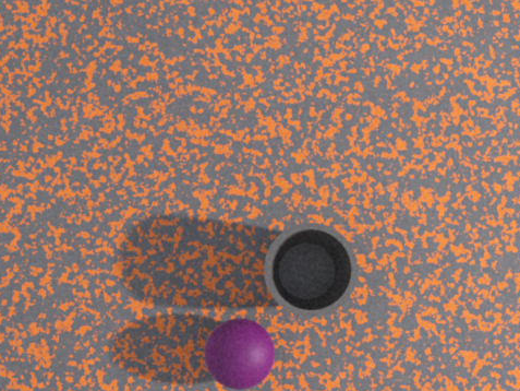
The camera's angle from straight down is 6°.
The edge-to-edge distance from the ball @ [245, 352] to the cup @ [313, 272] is 0.7 in.
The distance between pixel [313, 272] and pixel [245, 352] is 2.9 in.
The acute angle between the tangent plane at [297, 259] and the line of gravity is 90°.
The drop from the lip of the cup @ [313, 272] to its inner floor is 1.9 in.
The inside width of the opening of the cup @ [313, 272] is 1.8 in.
